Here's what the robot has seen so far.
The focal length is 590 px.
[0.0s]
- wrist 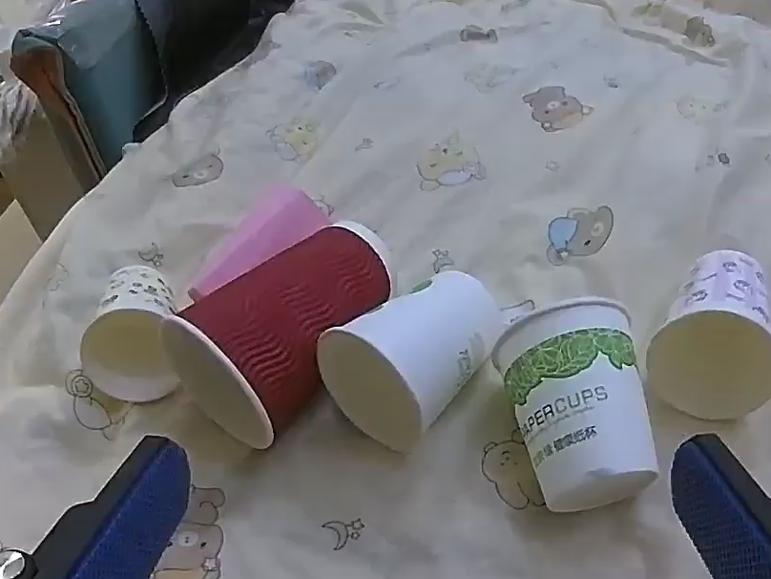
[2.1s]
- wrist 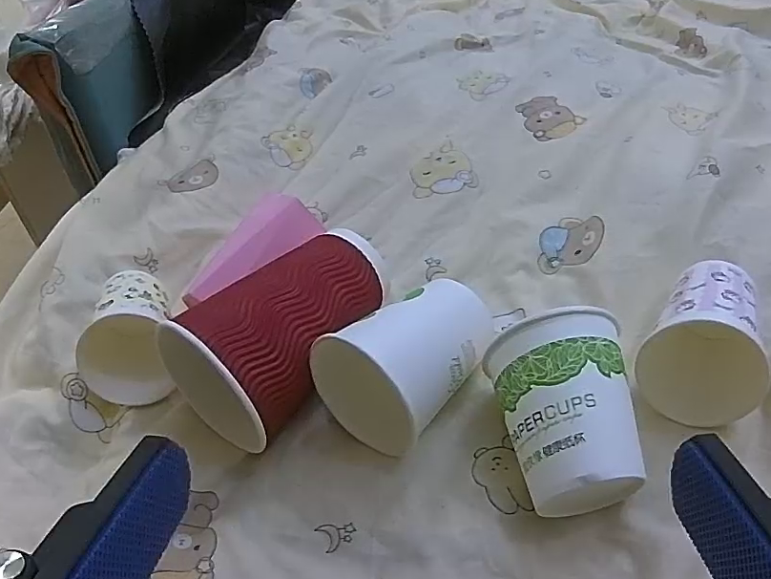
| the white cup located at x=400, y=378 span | 0.100 metres |
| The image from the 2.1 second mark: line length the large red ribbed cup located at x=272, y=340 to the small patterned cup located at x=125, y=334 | 0.105 metres |
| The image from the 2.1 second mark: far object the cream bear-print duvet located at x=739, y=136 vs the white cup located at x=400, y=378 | the cream bear-print duvet |
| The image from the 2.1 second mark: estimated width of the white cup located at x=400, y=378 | 0.057 metres |
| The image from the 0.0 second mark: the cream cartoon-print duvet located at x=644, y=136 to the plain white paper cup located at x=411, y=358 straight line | 0.308 metres |
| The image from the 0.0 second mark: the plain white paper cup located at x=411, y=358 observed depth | 0.262 metres |
